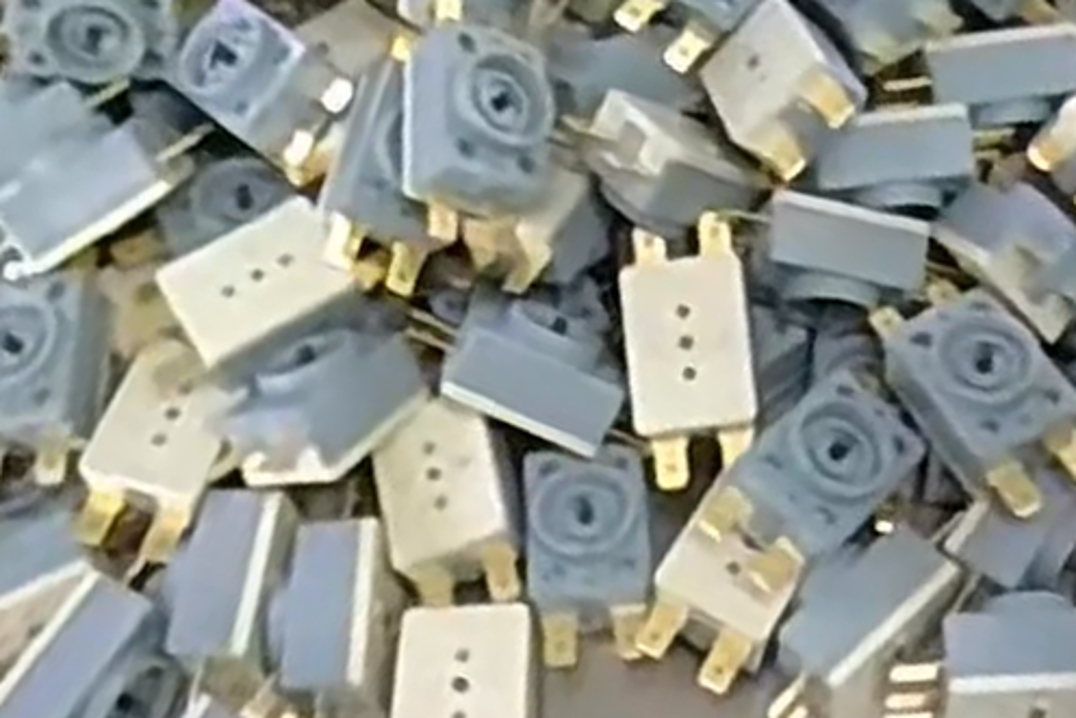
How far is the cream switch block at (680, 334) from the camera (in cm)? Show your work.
Edge pixels: (643, 230), (672, 492)
True size ≈ 5.8 cm
Size in the image = √((672 − 643)² + (492 − 230)²) = 264 px
Focal length ≈ 1630 px
Distance = focal length × true size / size in the image = 1630 × 5.8 / 264 = 35.8 cm
